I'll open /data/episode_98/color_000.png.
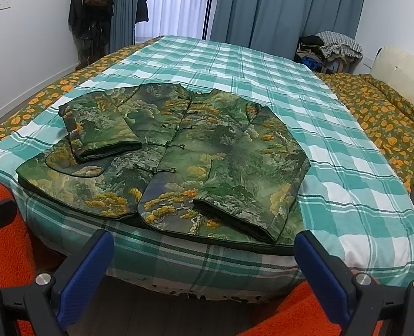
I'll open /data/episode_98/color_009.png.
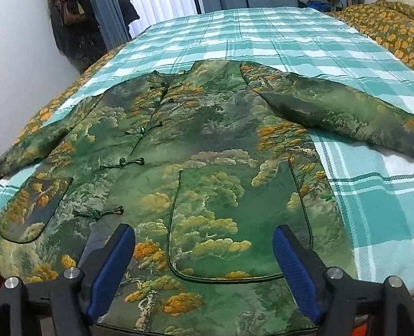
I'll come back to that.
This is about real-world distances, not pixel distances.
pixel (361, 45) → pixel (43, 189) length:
1095 mm.
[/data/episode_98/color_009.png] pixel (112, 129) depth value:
441 mm.
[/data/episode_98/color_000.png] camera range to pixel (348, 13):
1884 mm.
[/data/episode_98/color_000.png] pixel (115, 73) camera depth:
904 mm.
